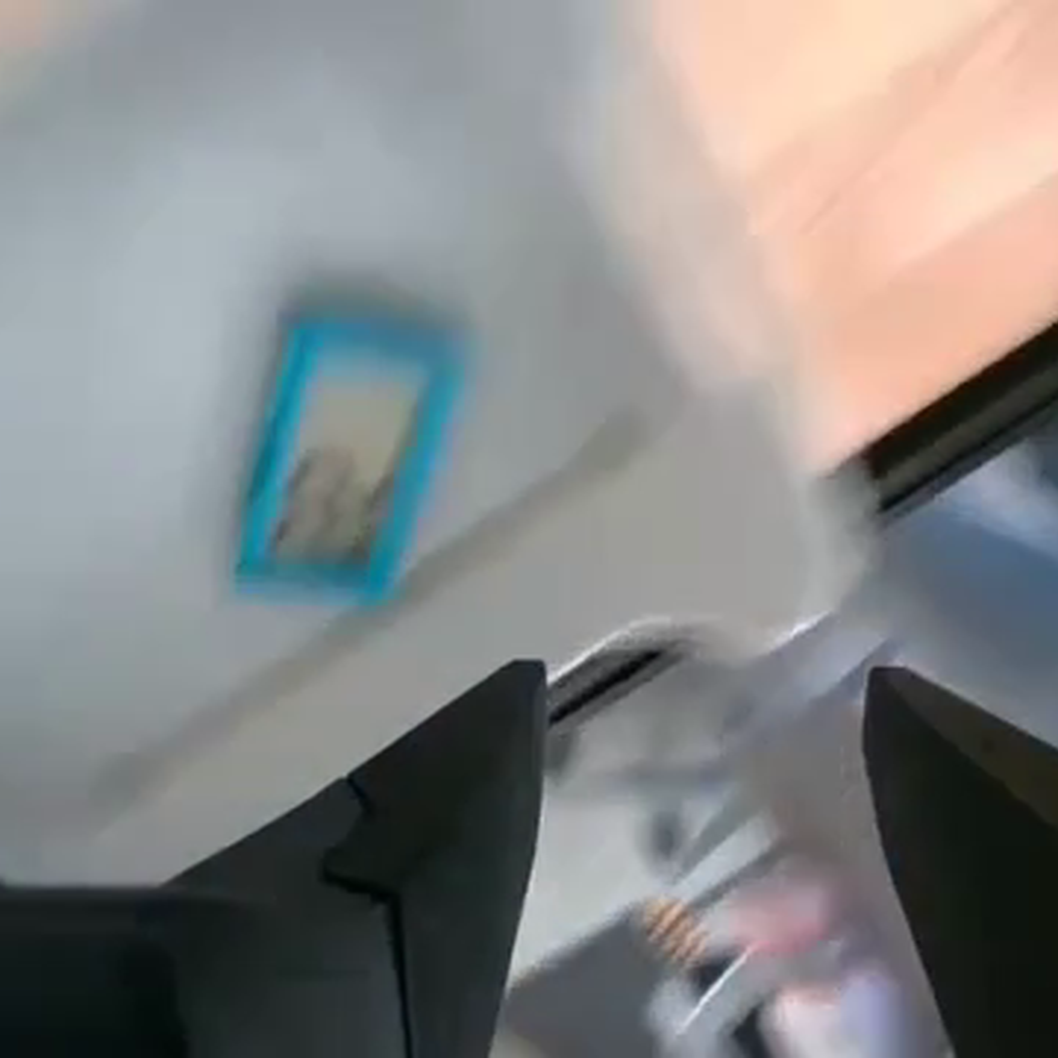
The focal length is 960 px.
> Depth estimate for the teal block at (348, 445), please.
0.206m
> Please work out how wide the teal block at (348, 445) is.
0.039m
